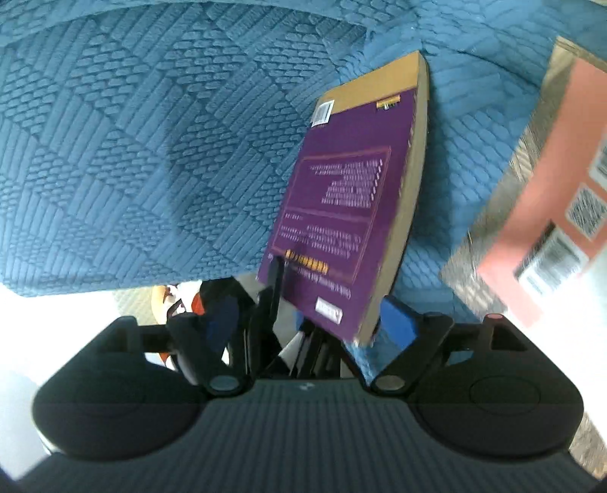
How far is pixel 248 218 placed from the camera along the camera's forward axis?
33.8cm

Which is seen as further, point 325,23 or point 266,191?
point 266,191

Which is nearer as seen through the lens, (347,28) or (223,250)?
(347,28)

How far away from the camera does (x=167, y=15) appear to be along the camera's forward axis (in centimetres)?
13.4

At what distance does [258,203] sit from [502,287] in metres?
0.272

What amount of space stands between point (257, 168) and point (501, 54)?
26.1 cm

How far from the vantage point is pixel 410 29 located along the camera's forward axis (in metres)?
0.157

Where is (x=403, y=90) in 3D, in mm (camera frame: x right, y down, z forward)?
(69, -99, 164)

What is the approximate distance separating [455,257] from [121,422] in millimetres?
197

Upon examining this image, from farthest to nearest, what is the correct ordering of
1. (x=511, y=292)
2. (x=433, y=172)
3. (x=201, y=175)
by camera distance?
(x=201, y=175), (x=433, y=172), (x=511, y=292)

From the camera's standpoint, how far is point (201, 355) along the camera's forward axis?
0.217 feet

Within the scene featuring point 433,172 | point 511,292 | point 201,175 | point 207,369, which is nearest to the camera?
point 207,369

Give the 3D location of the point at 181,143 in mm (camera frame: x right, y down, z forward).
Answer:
(-115, -85, 233)

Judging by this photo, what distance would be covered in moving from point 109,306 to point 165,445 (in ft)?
6.739

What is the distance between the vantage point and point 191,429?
40mm

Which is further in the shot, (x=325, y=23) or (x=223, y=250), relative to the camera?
(x=223, y=250)

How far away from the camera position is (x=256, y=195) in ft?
1.055

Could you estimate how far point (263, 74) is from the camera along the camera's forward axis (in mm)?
212

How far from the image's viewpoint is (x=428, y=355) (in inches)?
2.54

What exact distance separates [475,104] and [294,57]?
0.153 m

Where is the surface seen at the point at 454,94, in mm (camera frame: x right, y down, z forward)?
(103, -95, 150)

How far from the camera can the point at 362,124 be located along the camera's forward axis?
193mm

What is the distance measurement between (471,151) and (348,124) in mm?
98
